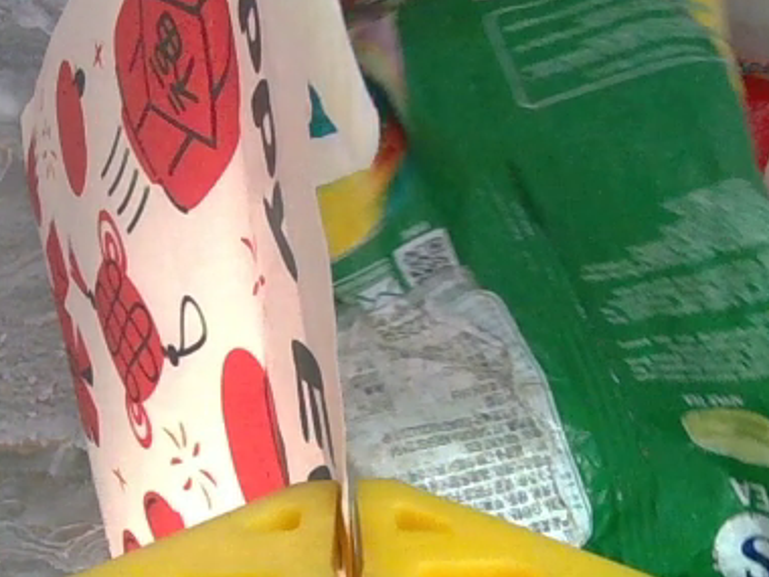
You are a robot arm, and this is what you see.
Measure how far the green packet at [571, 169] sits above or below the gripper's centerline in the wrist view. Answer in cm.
Up: 1.9 cm
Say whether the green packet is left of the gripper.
Nope
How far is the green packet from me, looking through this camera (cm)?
About 14.2 cm
